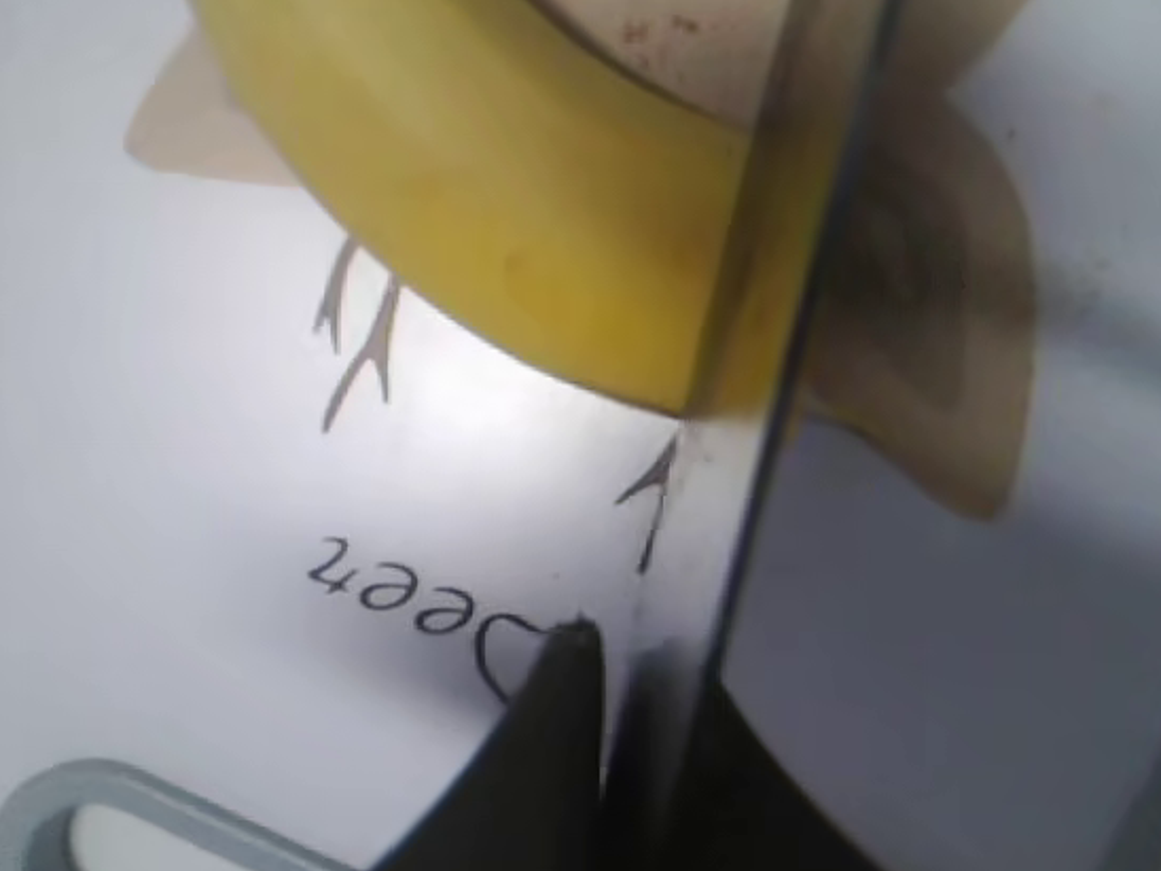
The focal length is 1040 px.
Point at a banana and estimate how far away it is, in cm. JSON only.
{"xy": [549, 198], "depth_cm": 12.0}
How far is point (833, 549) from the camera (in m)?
0.151
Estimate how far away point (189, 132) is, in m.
0.153
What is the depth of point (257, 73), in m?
0.129
